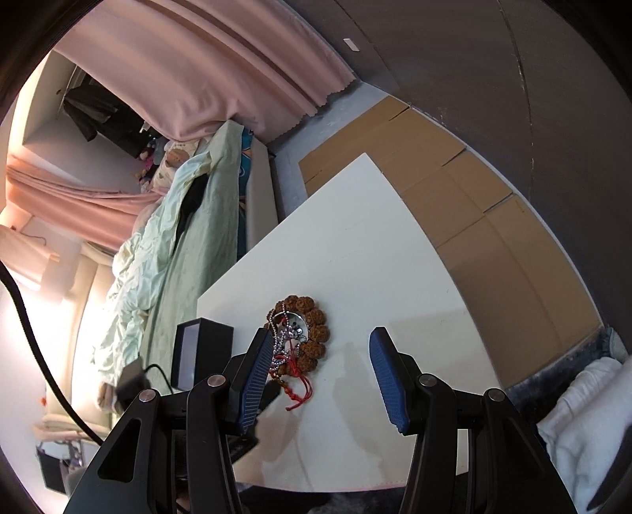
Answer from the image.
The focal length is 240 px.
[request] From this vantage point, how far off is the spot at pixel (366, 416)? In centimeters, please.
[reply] 18.1 cm
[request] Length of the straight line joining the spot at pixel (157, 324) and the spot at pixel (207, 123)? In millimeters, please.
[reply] 1280 mm
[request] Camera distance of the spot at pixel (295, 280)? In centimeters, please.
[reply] 30.2 cm
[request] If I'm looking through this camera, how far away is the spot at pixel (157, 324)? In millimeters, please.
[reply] 667 mm
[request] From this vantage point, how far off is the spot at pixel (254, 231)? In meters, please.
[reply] 0.829 m
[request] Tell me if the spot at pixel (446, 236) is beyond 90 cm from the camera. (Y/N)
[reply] N
